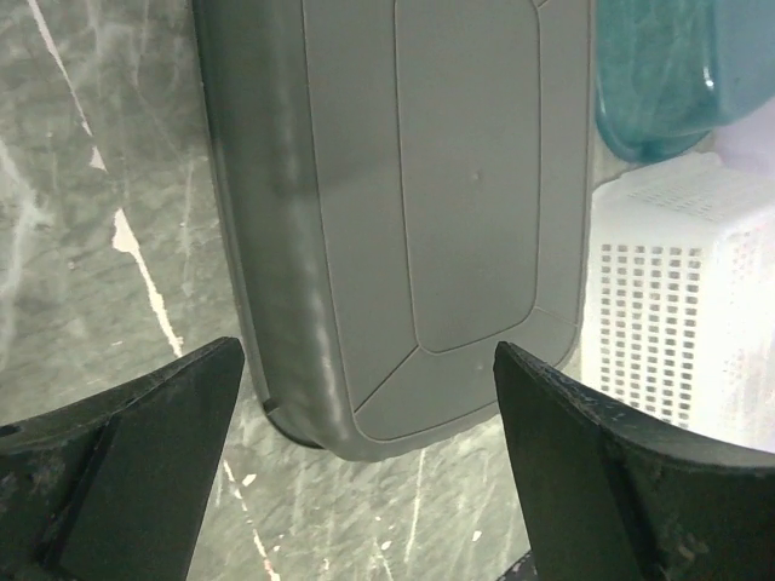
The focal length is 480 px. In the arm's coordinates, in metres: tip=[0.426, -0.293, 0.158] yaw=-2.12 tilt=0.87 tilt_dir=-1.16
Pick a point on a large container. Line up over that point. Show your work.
Large container: at (679, 314)
Spot straight below the gripper: (260, 291)
Error right in the picture ≈ 0.345 m
Error up in the picture ≈ -0.049 m
Picture right, in the arm's axes = (cos(yaw), sin(yaw)) = (cos(-2.12), sin(-2.12)) = (-0.522, -0.853)
Picture up, in the arm's axes = (-sin(yaw), cos(yaw)) = (0.853, -0.522)
Move = error right × picture right + error up × picture up = 0.345 × (-0.522, -0.853) + (-0.049) × (0.853, -0.522) = (-0.222, -0.269) m
New position = tip + move = (0.426, -0.293) + (-0.222, -0.269) = (0.204, -0.562) m
Distance to move = √((-0.222)² + (-0.269)²) = 0.349 m
Lined up before the move (within 0.02 m)? 0.349 ≥ 0.02, so no
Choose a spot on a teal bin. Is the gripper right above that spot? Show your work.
Teal bin: at (684, 65)
Spot straight below the gripper: (260, 291)
Error right in the picture ≈ 0.318 m
Error up in the picture ≈ 0.147 m
Picture right, in the arm's axes = (cos(yaw), sin(yaw)) = (cos(-2.12), sin(-2.12)) = (-0.522, -0.853)
Picture up, in the arm's axes = (-sin(yaw), cos(yaw)) = (0.853, -0.522)
Move = error right × picture right + error up × picture up = 0.318 × (-0.522, -0.853) + 0.147 × (0.853, -0.522) = (-0.041, -0.348) m
New position = tip + move = (0.426, -0.293) + (-0.041, -0.348) = (0.385, -0.641) m
Distance to move = √((-0.041)² + (-0.348)²) = 0.350 m
Lined up (within 0.02 m)? 0.350 ≥ 0.02, so no
